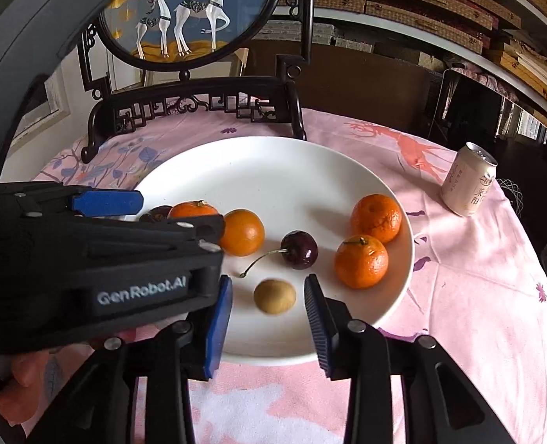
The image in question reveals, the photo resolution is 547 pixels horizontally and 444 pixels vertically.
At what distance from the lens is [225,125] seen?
0.402m

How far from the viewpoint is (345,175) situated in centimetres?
26.1

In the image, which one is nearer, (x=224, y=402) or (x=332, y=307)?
(x=332, y=307)

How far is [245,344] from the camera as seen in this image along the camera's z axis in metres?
0.133

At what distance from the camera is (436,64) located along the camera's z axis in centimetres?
71.6

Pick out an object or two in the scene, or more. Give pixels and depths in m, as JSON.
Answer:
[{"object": "plate", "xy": [274, 169], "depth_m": 0.279}, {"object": "small brown longan", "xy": [274, 296], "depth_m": 0.147}, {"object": "cherry", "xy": [299, 249], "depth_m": 0.173}, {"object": "drink can", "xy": [468, 179], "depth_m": 0.226}, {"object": "carved black screen stand", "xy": [195, 106], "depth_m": 0.364}]

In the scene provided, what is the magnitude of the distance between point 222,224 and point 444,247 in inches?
9.06

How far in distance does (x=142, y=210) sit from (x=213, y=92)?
0.831 feet

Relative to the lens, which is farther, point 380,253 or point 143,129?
point 143,129

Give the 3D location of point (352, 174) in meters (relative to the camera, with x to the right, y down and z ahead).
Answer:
(0.089, -0.054, 0.257)

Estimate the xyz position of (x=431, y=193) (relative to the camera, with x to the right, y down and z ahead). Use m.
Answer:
(0.226, -0.041, 0.289)

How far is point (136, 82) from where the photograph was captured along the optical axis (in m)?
1.098

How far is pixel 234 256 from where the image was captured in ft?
0.635

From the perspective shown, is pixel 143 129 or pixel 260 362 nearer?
pixel 260 362

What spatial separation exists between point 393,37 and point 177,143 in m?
1.100

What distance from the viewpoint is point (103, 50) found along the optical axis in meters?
0.785

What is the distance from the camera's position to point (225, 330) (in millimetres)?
91

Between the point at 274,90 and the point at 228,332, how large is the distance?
1.172ft
